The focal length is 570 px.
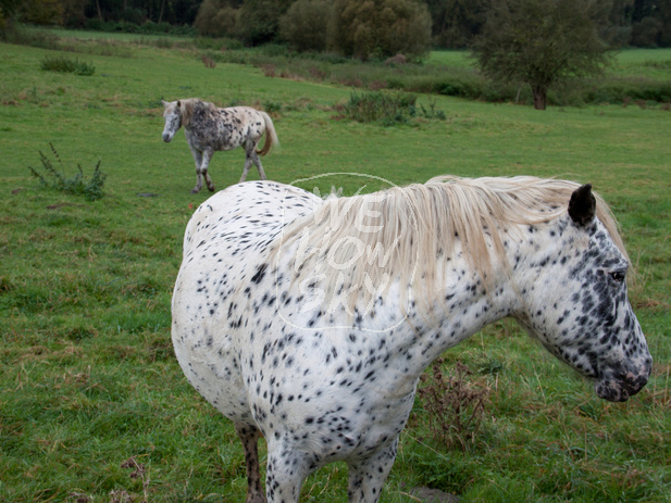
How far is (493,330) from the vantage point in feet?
18.0

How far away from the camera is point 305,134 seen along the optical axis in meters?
18.9

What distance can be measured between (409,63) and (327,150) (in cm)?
3624

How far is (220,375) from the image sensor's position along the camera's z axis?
272 cm

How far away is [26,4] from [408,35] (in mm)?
30076

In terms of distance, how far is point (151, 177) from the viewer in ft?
41.5

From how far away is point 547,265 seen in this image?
2078 millimetres

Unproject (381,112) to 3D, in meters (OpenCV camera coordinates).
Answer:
(1.81, -5.50, 22.48)

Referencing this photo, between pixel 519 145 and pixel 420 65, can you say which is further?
pixel 420 65

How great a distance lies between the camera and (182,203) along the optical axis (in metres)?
10.5

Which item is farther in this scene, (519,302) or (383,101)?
(383,101)

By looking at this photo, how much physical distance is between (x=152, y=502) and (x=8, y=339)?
261 centimetres

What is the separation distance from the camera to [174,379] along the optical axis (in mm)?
4389

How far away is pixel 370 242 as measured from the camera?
2199mm

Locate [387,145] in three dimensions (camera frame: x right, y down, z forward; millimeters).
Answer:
(1696, -3457, 18438)

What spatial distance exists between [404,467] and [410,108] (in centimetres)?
2201

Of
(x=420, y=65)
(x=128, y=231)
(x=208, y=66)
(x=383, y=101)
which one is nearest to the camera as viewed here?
(x=128, y=231)

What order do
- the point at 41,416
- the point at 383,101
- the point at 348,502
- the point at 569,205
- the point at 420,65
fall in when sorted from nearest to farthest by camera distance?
the point at 569,205 → the point at 348,502 → the point at 41,416 → the point at 383,101 → the point at 420,65

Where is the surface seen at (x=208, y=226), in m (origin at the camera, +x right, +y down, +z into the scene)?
(-0.79, -0.15, 3.53)

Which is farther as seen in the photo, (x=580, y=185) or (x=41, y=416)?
(x=41, y=416)

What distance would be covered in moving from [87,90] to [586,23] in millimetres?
26491

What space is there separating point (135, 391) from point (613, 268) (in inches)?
132

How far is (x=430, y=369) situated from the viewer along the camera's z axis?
15.1ft
